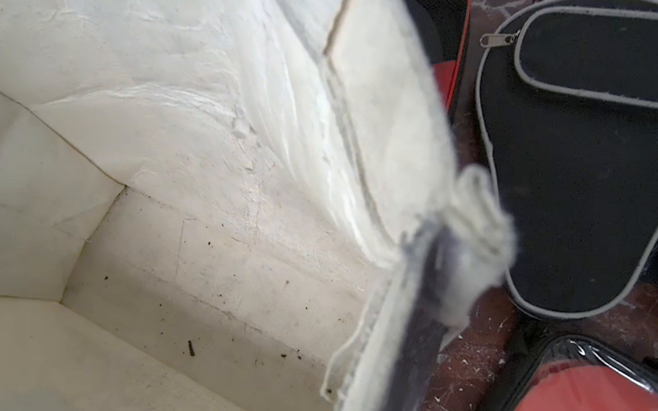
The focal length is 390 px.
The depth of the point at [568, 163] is 13 in.
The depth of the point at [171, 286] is 14 in.
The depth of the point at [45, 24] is 8 in.
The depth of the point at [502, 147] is 14 in.
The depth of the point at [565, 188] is 13 in.
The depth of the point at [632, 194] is 13 in.
